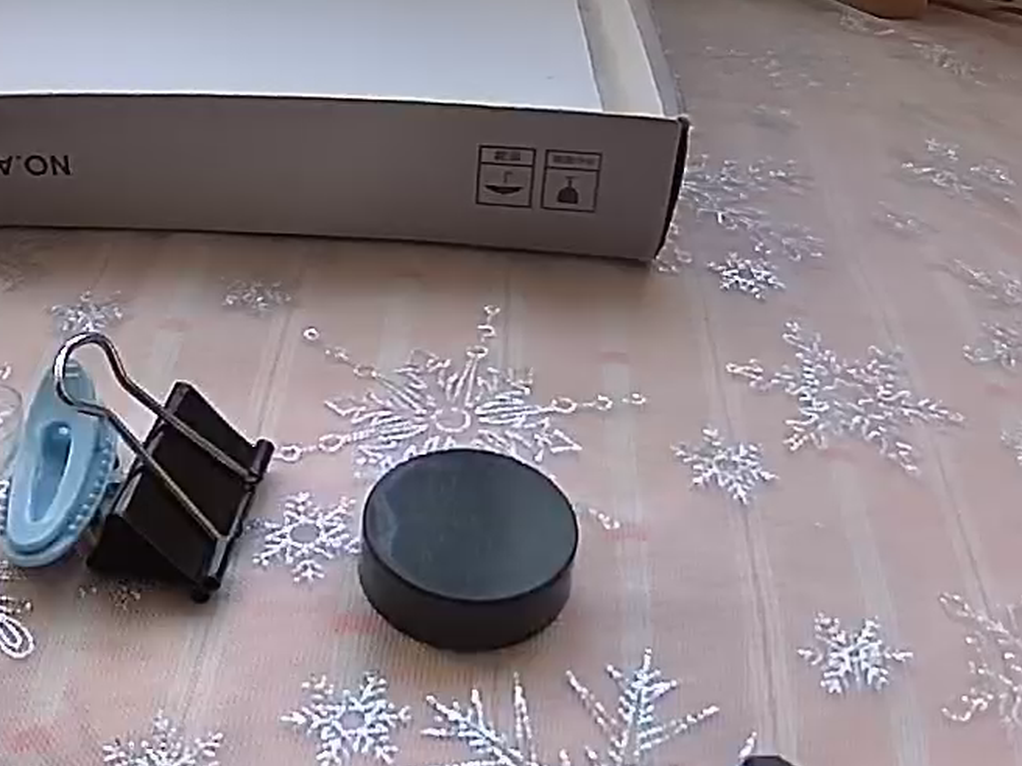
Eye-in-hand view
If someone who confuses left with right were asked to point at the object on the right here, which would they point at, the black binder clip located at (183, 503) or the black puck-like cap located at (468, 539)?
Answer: The black binder clip
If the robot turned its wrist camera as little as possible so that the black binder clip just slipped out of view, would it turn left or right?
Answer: Right
